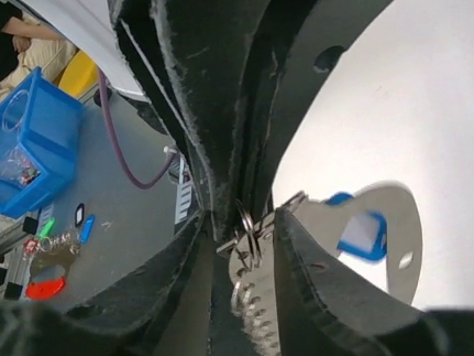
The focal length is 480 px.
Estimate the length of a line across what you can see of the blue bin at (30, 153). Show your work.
Physical span ≈ 25.5 cm
Edge pixels: (14, 217), (50, 84)
Apparent span = √((50 − 14)² + (217 − 84)²) = 138 px
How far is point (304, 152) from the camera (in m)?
0.50
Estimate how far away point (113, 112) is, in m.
0.85
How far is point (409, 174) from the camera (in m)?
0.41
